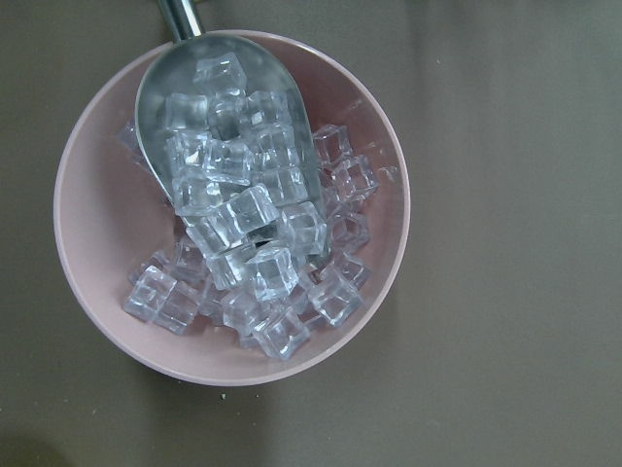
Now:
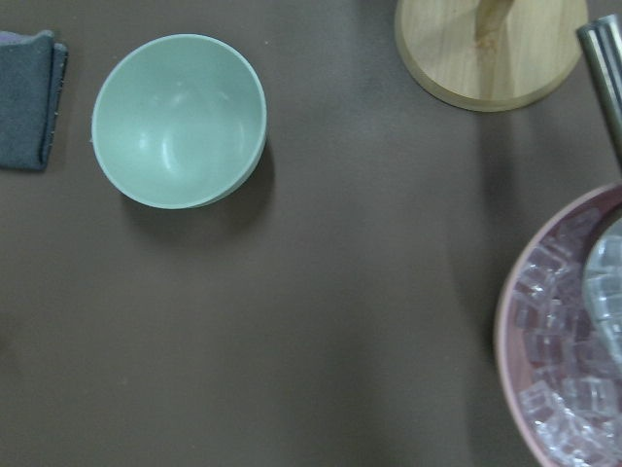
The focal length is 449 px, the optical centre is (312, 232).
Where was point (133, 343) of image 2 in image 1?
out of view
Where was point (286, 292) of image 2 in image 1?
out of view
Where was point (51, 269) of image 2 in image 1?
out of view
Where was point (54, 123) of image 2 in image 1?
out of view
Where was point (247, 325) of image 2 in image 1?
out of view
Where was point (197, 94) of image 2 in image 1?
out of view
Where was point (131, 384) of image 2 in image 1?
out of view
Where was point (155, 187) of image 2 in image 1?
out of view
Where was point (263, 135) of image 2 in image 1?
out of view
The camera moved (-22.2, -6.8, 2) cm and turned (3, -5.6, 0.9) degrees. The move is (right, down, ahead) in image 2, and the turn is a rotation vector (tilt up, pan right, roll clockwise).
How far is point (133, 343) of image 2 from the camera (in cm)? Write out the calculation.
Same point in image 1: out of view, so can't triangulate
Depth ≈ 37.3 cm
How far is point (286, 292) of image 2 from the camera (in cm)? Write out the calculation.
Same point in image 1: out of view, so can't triangulate
Depth ≈ 36.3 cm
